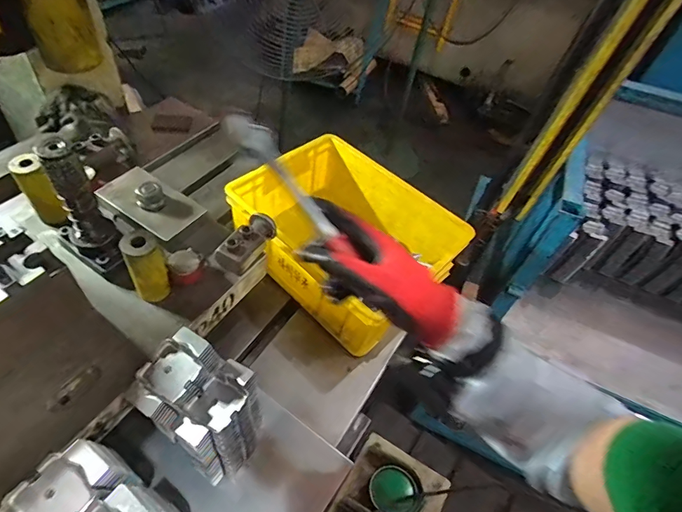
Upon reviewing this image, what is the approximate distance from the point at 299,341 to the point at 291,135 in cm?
178.9

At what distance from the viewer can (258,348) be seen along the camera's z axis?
0.670 metres

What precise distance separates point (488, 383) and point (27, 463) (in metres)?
0.439

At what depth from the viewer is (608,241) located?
44.68 inches

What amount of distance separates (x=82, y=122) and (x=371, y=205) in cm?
59.0

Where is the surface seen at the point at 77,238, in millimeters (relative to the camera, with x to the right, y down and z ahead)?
(-337, -23, 490)

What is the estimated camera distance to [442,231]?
28.54 inches

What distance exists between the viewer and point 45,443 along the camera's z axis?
377mm

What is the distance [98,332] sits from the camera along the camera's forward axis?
463mm

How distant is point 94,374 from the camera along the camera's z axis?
0.432 metres

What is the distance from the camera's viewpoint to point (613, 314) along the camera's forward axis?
1.170 metres

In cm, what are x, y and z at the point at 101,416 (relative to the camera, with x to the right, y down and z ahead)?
(-25.9, 17.3, 41.7)

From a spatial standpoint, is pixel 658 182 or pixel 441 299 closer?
pixel 441 299

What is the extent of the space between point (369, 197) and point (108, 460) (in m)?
0.604

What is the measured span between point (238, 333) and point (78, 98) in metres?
0.580

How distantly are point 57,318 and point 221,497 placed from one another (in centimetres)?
29.0

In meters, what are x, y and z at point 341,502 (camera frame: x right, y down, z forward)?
(-0.002, 0.381, 0.631)

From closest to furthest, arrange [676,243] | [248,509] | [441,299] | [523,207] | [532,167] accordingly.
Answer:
[441,299], [248,509], [532,167], [523,207], [676,243]

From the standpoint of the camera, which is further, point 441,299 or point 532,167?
point 532,167

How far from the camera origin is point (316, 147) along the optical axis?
790 mm

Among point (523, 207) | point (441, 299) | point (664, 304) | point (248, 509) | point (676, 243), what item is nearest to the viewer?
point (441, 299)

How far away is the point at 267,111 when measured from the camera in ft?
7.192
